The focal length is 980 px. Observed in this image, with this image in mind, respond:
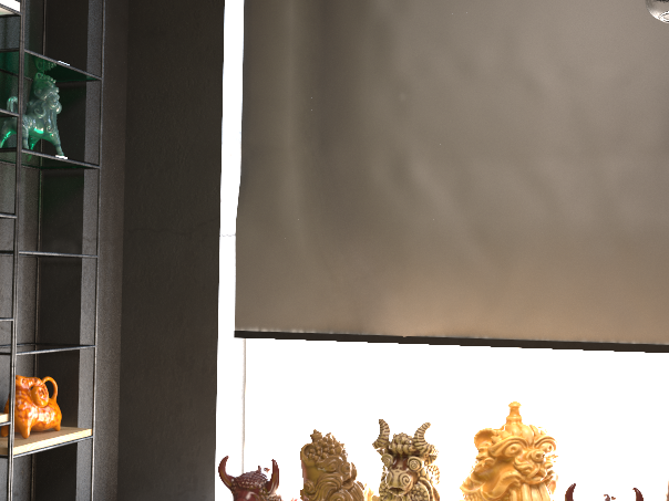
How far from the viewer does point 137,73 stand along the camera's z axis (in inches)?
158

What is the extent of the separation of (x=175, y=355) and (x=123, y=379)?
257 millimetres

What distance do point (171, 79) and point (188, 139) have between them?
266 millimetres

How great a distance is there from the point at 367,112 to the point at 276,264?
68cm

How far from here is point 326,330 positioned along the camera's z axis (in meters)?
3.72

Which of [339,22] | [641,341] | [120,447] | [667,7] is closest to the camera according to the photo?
[641,341]

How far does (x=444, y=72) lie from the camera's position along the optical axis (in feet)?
11.8

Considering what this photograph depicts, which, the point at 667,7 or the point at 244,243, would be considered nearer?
the point at 244,243

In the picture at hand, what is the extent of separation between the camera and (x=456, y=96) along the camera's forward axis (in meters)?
3.59

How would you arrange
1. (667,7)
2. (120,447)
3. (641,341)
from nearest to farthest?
(641,341)
(120,447)
(667,7)

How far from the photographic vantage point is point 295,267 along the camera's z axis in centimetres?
376

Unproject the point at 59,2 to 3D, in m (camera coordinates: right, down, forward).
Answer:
(-1.07, -0.97, 3.80)

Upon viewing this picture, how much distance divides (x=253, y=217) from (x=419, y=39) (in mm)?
929

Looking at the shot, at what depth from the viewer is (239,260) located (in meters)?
3.84

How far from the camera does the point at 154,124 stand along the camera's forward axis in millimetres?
3982

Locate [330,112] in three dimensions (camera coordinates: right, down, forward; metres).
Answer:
(-0.02, -0.53, 3.73)

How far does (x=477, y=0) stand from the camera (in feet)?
11.7

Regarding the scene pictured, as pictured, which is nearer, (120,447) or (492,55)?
(492,55)

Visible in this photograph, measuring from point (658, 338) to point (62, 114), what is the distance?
2.35 meters

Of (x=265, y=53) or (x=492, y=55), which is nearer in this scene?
(x=492, y=55)

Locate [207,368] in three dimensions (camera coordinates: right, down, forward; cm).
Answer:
(-50, 47, 386)

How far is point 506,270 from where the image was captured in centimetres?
351

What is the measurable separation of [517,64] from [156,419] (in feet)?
6.45
